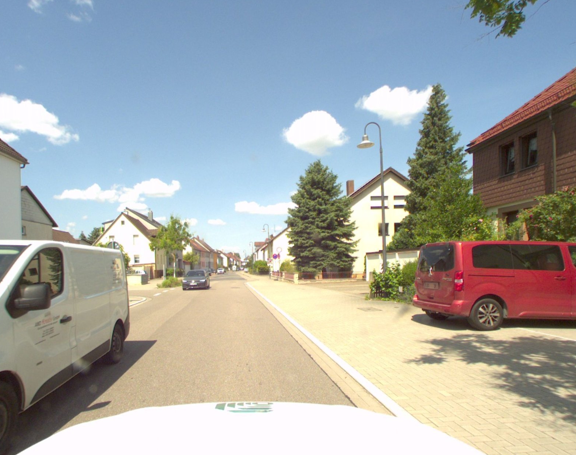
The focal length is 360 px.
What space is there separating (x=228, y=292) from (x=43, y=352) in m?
19.9

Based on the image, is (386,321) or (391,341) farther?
(386,321)

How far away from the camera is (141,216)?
60.0m

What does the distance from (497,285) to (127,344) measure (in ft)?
24.6

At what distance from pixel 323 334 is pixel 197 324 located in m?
3.58

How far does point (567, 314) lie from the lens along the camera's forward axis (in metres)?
8.13

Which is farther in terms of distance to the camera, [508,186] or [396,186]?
[396,186]

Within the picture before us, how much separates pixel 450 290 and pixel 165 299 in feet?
46.6

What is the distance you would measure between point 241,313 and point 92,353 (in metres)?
7.60

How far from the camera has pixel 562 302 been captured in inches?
322

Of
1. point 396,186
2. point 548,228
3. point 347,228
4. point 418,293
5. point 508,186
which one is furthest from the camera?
point 396,186

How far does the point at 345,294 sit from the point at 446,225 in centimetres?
547

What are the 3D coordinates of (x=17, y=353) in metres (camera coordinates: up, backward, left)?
(-1.09, -2.78, 2.39)

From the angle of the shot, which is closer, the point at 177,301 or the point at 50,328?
the point at 50,328

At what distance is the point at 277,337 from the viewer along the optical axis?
25.1 ft

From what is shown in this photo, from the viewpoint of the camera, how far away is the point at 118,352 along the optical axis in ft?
18.8

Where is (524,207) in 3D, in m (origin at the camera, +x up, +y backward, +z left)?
(0.62, -13.86, -8.08)

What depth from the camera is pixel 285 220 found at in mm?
32886

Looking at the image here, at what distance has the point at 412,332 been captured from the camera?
7.89 meters

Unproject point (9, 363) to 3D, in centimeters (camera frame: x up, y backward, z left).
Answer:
(-115, -269, 241)

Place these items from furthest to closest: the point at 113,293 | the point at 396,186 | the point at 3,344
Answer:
the point at 396,186, the point at 113,293, the point at 3,344

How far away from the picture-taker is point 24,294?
3054mm

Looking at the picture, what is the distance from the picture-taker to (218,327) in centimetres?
893
